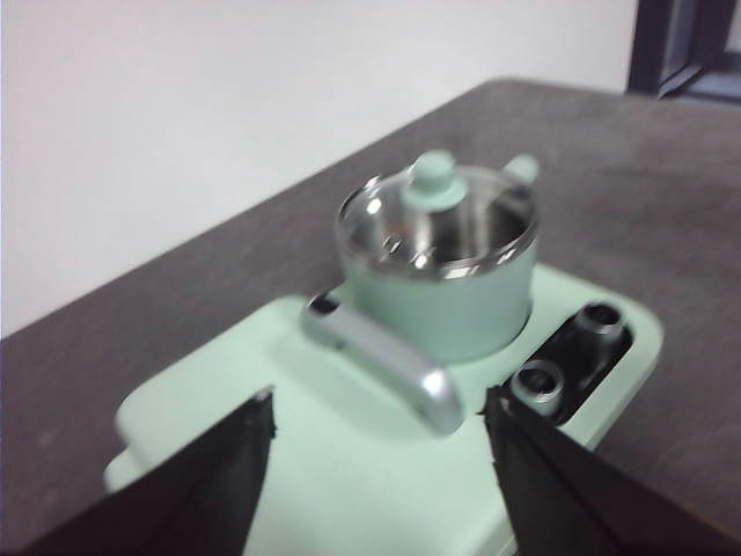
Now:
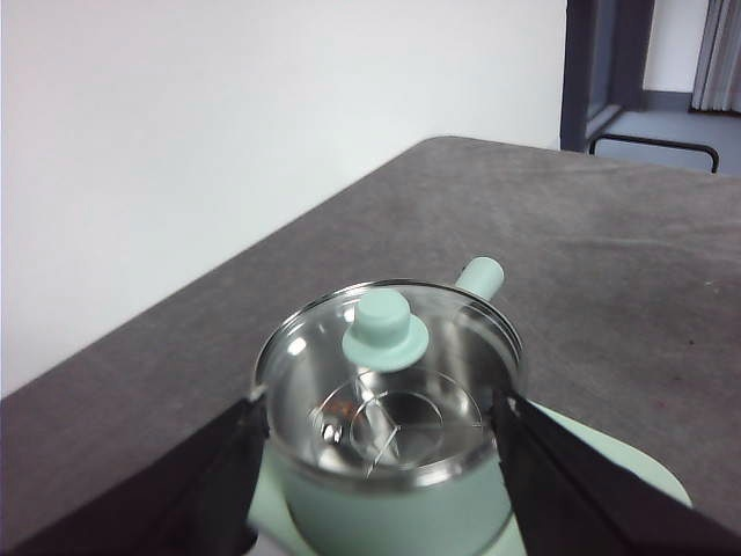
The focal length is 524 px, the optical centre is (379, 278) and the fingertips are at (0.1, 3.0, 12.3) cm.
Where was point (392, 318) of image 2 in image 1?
[440, 171]
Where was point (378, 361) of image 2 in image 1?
[426, 202]
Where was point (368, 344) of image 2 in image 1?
[422, 191]
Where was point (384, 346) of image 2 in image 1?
[433, 192]
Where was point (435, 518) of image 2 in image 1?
[458, 308]
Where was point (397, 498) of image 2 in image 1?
[431, 286]
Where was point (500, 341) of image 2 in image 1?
[522, 205]
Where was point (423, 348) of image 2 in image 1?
[460, 197]
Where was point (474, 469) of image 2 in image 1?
[487, 272]
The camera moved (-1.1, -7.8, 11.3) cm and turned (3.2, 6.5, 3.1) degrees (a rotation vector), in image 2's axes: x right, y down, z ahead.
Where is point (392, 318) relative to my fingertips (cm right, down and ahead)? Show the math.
Match in image 1: (440, 171)
Lens distortion: small
With the camera's turn undone = (440, 171) rotated by (-3.2, -6.5, -3.1) degrees = (375, 200)
Shift in y = 200 - 318 = -118 px
Pixels from centre = 200 - 278 = -78 px
Depth = (focal length * move down - pixels from centre * move ahead) / shift = (524 * (-7.8) - (-78) * 11.3) / (-118) = (-4087.2 - (-881.4)) / (-118) = -3205.8 / (-118) = 27.2 cm
Right of the camera = (x - centre x) * depth / focal length = (392 - 379) * 27.2 / 524 = 0.7 cm
Down from the camera = (y - centre y) * depth / focal length = (318 - 278) * 27.2 / 524 = 2.1 cm
Offset = (right, down, depth) - fingertips = (0.7, 2.1, 27.2) - (0.1, 3.0, 12.3) = (0.6, -0.9, 14.9) cm
Would the fingertips close on that exact spot? no
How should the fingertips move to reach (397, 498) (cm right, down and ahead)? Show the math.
Match in image 1: (431, 286)
Lens distortion: small
With the camera's turn undone = (431, 286) rotated by (-3.2, -6.5, -3.1) degrees = (373, 314)
Shift in y = 314 - 498 = -184 px
Pixels from centre = 314 - 278 = 36 px
Depth = (focal length * move down - pixels from centre * move ahead) / shift = (524 * (-7.8) - 36 * 11.3) / (-184) = (-4087.2 - 406.8) / (-184) = -4494 / (-184) = 24.4 cm
Right of the camera = (x - centre x) * depth / focal length = (397 - 379) * 24.4 / 524 = 0.8 cm
Down from the camera = (y - centre y) * depth / focal length = (498 - 278) * 24.4 / 524 = 10.2 cm
Offset = (right, down, depth) - fingertips = (0.8, 10.2, 24.4) - (0.1, 3.0, 12.3) = (0.7, 7.2, 12.1) cm
Would the fingertips close on that exact spot? no
